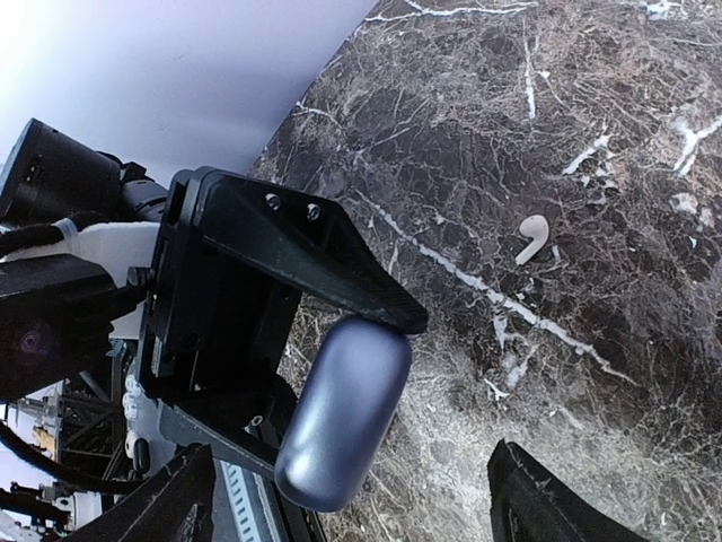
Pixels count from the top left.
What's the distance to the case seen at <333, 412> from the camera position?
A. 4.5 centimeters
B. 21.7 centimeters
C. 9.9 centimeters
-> C
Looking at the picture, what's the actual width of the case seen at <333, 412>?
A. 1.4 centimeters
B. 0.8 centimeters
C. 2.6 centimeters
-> C
